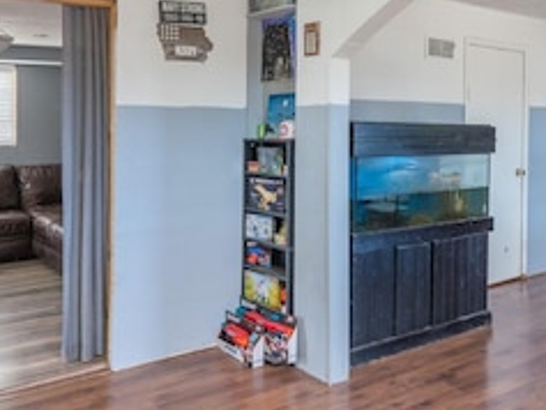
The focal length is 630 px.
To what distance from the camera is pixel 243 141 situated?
4.23 meters

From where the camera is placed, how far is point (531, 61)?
18.6ft

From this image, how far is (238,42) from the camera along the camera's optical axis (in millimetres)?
4166

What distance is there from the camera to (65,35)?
3.85 meters

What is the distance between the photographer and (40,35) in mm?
6753

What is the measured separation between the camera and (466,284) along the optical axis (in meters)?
4.50

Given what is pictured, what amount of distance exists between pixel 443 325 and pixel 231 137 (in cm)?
193

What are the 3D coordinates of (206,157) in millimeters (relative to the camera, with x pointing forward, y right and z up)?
(4131, -417, 330)

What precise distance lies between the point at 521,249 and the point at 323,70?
11.0 ft

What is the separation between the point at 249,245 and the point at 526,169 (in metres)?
3.00

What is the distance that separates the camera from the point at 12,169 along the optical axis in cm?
740

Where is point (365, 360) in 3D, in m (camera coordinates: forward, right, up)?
(4.03, 0.59, -0.92)

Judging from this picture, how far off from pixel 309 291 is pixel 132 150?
1352 millimetres

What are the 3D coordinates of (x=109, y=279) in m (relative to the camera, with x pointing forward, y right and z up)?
(4.01, -0.96, -0.41)

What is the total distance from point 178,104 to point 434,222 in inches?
74.1

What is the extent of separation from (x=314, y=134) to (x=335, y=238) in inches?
23.8

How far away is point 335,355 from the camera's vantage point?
3714mm

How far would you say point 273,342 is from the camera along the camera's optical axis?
3977mm
